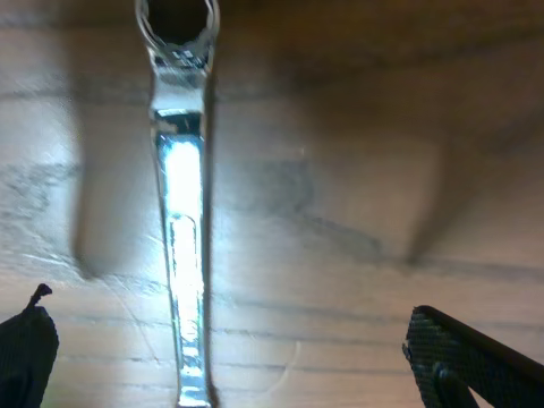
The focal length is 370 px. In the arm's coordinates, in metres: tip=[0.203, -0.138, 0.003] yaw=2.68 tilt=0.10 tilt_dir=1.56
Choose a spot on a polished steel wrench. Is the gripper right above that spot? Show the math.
Polished steel wrench: pixel (181, 56)
Where the gripper would land: (225, 286)
Error right in the image ≈ -0.008 m
Error up in the image ≈ 0.066 m
Image right, in the arm's axes = (cos(yaw), sin(yaw)) = (cos(2.68), sin(2.68)) = (-0.895, 0.445)
Image up, in the arm's axes = (-sin(yaw), cos(yaw)) = (-0.445, -0.895)
Move = error right × image right + error up × image up = -0.008 × (-0.895, 0.445) + 0.066 × (-0.445, -0.895) = (-0.022, -0.063) m
New position = tip + move = (0.203, -0.138) + (-0.022, -0.063) = (0.181, -0.201) m
Distance to move = √((-0.022)² + (-0.063)²) = 0.067 m
Lined up (within 0.02 m)? 0.067 ≥ 0.02, so no
